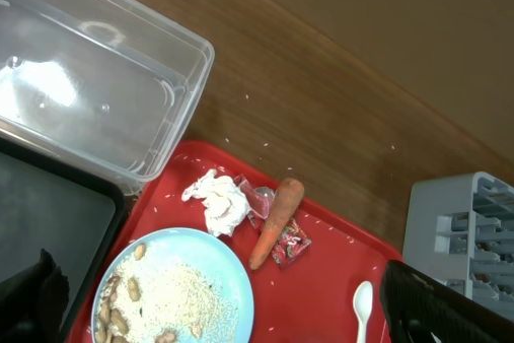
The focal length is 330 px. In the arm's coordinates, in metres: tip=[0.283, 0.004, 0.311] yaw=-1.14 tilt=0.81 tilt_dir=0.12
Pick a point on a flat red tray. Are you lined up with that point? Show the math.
Flat red tray: pixel (335, 243)
Going straight down, the gripper lands at: (137, 267)
Error right in the image ~ 0.279 m
Error up in the image ~ 0.038 m
Image right, in the arm's axes = (cos(yaw), sin(yaw)) = (cos(-1.14), sin(-1.14)) = (0.418, -0.909)
Image up, in the arm's axes = (-sin(yaw), cos(yaw)) = (0.909, 0.418)
Move = error right * image right + error up * image up = 0.279 * (0.418, -0.909) + 0.038 * (0.909, 0.418) = (0.151, -0.238) m
Target = tip + move = (0.283, 0.004) + (0.151, -0.238) = (0.434, -0.234) m
Length of the move = sqrt(0.151**2 + (-0.238)**2) = 0.282 m
Lined up (within 0.02 m)? 0.282 >= 0.02, so no
